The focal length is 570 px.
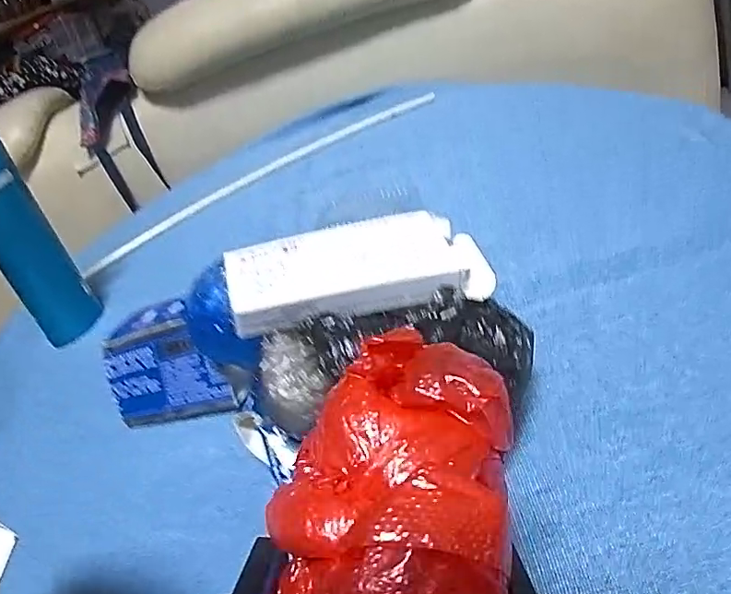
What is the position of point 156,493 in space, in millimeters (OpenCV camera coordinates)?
(-117, 105, 285)

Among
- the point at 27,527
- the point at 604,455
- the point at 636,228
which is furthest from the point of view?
the point at 636,228

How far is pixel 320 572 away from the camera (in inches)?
3.42

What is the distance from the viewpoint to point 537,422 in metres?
0.24

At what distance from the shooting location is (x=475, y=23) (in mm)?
720

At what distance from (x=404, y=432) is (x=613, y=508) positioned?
0.14 meters

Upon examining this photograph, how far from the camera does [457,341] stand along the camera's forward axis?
0.734ft

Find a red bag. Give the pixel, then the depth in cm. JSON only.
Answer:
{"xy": [394, 544], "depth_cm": 8.3}

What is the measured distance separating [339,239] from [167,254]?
362 millimetres

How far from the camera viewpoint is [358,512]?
9.1 cm

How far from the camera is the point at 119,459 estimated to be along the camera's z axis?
1.048ft

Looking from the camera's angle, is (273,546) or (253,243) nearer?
(273,546)

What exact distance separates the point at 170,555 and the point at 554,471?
7.34 inches

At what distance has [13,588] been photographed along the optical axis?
25.5 cm

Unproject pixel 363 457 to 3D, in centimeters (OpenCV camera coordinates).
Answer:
(0.0, 2.9, 10.1)

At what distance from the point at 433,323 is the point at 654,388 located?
0.11 metres

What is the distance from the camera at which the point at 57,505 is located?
0.30 metres

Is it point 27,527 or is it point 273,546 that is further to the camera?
point 27,527
